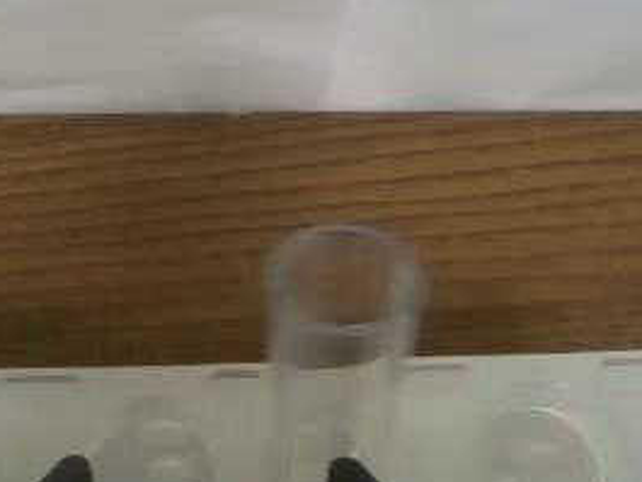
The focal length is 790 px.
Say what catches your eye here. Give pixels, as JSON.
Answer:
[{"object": "test tubes", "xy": [342, 333]}]

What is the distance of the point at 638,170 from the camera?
28.2 cm

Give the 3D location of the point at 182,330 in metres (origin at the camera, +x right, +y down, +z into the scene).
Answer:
(-0.041, 0.026, 0.227)

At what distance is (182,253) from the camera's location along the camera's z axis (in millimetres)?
242

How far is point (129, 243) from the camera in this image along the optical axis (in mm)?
242

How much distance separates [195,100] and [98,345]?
3.80 inches

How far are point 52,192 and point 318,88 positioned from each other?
0.322 feet

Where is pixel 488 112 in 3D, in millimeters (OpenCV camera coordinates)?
(58, -46, 291)

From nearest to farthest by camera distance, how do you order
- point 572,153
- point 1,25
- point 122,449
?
point 122,449 < point 1,25 < point 572,153

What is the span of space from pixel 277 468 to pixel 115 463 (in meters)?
0.02

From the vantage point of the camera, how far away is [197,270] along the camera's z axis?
239mm

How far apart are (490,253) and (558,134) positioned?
0.06 metres

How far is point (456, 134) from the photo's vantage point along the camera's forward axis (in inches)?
11.16

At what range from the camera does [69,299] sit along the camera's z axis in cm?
22.8

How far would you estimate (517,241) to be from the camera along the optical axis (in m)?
0.26

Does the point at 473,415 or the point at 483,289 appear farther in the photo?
the point at 483,289

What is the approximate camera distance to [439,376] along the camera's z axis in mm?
125

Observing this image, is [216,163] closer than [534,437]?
No
